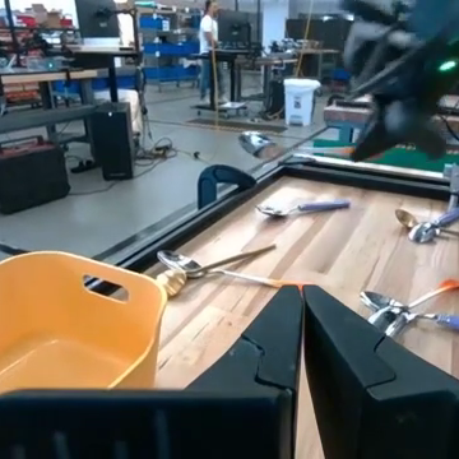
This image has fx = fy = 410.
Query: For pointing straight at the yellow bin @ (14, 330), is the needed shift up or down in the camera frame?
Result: down
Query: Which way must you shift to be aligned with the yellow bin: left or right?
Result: left
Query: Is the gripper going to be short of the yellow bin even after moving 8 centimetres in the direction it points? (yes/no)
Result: Yes.
